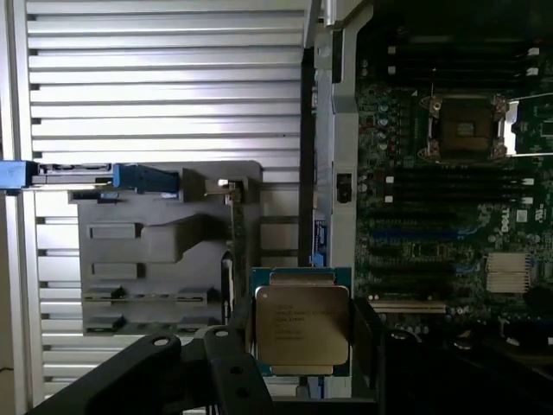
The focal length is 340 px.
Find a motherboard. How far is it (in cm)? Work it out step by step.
Location: (454, 246)
Endpoints: (453, 44), (453, 327)
Apparent span = 327 − 44 = 283 px
Real span ≈ 31.4 cm
Depth = focal length × real span / apparent span = 340 × 31.4 / 283 = 37.7 cm
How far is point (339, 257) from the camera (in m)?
0.231
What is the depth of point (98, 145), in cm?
40.1
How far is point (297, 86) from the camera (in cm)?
39.1
